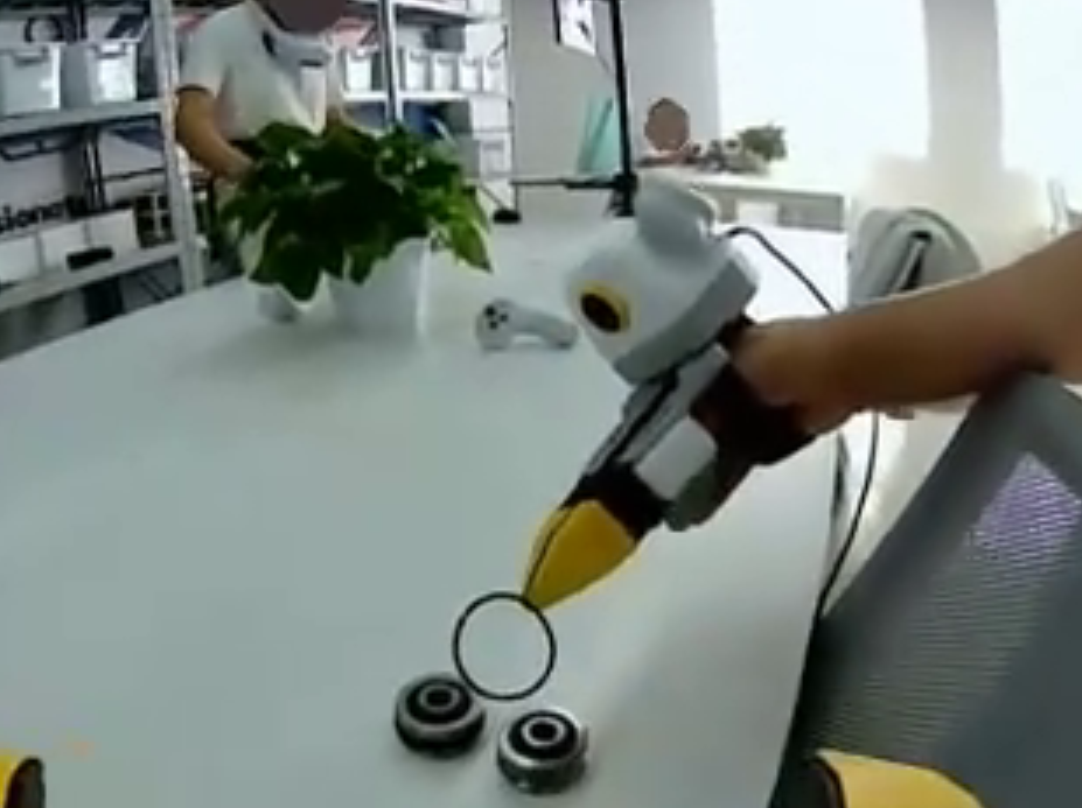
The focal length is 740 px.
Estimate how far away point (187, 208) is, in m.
2.564
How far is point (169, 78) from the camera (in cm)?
233.5
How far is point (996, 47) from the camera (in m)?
3.852
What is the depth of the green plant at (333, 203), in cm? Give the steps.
Actual size ≈ 32.7 cm
Endpoints: (223, 223), (465, 181)
Apparent size = √((465 − 223)² + (223 − 181)²) = 246 px
Depth = focal length × actual size ÷ apparent size = 740 × 32.7 ÷ 246 = 98.4 cm
